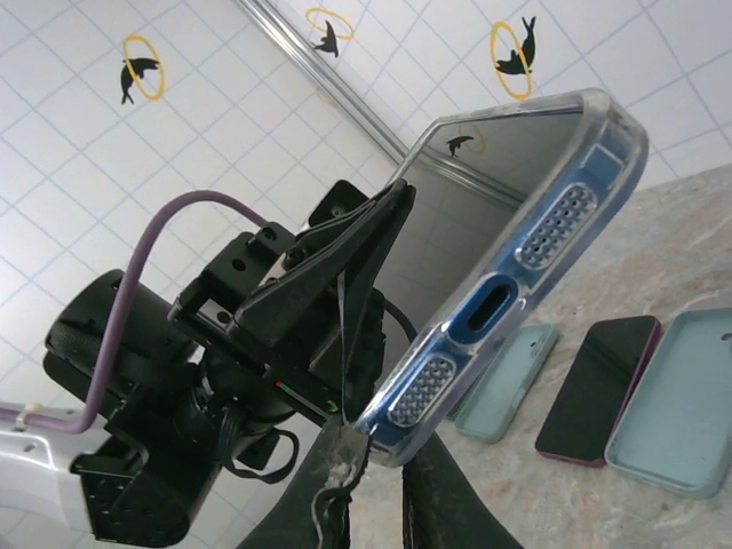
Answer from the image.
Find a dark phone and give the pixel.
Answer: column 594, row 390
